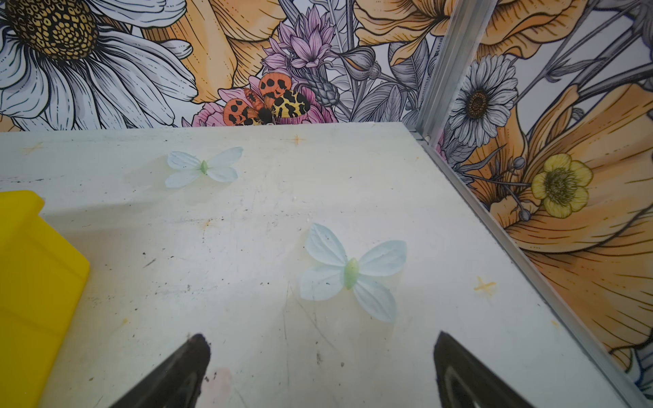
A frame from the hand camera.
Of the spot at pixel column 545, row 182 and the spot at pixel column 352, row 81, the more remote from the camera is the spot at pixel column 352, row 81.
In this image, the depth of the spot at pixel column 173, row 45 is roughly 0.330m.
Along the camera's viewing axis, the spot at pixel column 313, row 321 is 0.187m out.
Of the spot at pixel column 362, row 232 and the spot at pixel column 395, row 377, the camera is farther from the spot at pixel column 362, row 232.
